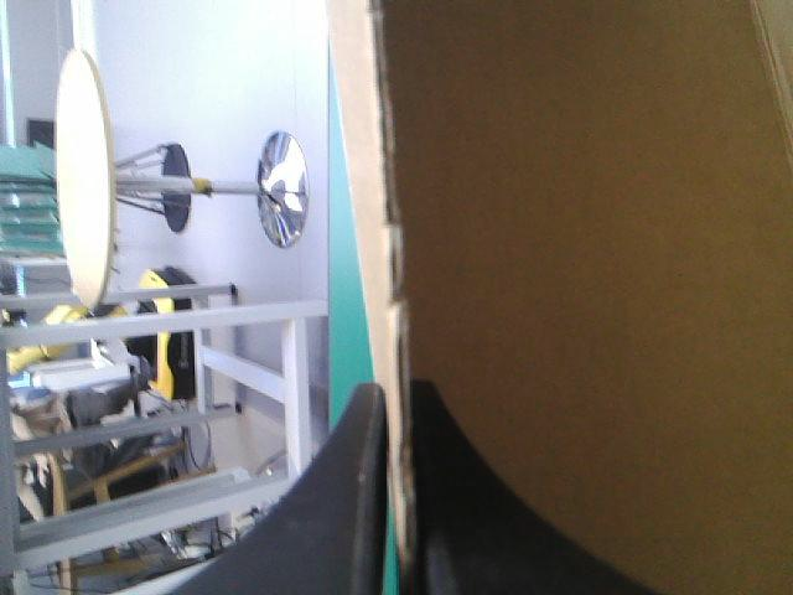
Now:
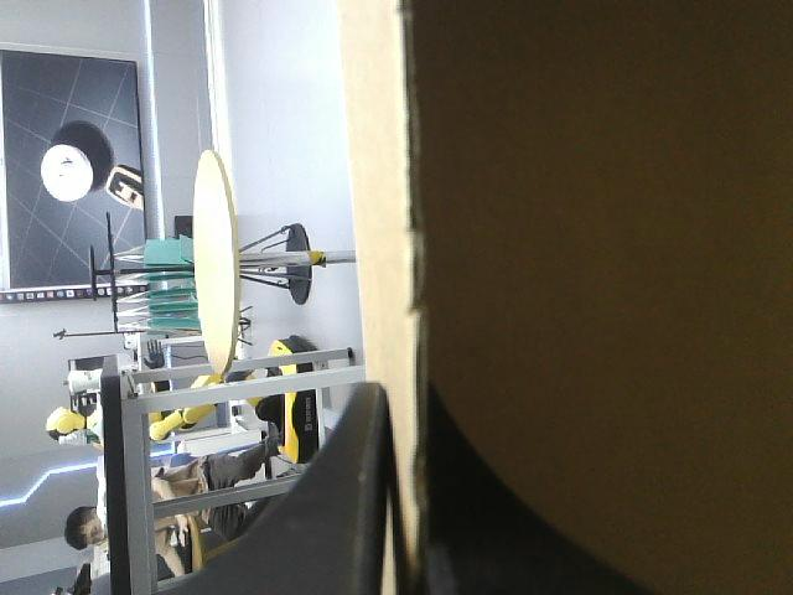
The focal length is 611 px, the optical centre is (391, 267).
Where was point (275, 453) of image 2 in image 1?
[145, 387]
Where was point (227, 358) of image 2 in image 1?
[98, 291]
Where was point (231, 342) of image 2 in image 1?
[103, 273]
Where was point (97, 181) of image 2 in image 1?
out of view
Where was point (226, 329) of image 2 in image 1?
[98, 258]
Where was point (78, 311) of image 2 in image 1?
out of view
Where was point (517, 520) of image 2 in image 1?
on the gripper
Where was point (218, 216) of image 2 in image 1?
[92, 135]
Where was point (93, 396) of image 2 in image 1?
out of view
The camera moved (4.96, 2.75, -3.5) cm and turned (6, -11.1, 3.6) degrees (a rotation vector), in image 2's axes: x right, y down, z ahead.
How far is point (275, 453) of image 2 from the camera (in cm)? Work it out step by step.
In image 1: (145, 387)
Lens distortion: small
Corrected for the turn = (145, 387) rotated by (-6, 11.1, -3.6) degrees = (279, 458)
Disparity in y = 458 - 453 = 5 px, too small to triangulate
Estimated depth ≈ 481.0 cm
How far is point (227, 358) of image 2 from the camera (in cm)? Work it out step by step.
In image 1: (98, 291)
Lens distortion: small
Corrected for the turn = (98, 291) rotated by (-6, 11.1, -3.6) degrees = (234, 366)
Disparity in y = 366 - 358 = 8 px, too small to triangulate
Estimated depth ≈ 259.0 cm
